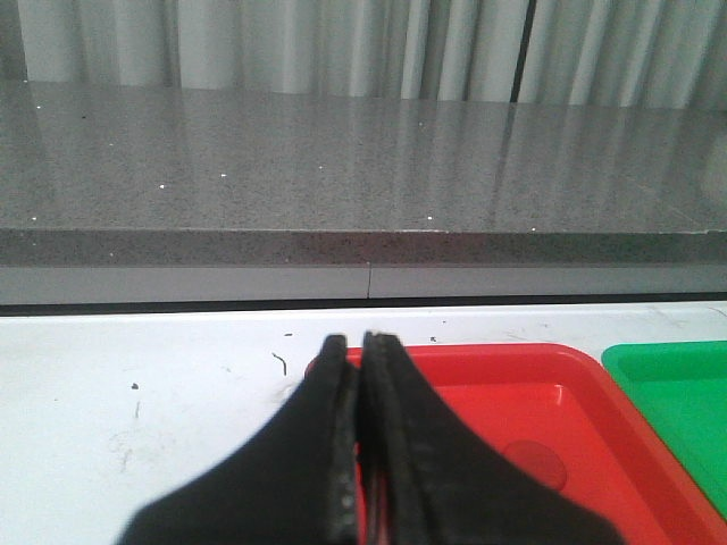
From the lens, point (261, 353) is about 21.2 in away.
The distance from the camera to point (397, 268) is 23.9 in.
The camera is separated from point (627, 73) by 49.3 in.
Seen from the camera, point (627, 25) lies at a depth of 47.8 in.
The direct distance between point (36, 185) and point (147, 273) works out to 7.1 in.
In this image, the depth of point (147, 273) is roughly 22.5 in.
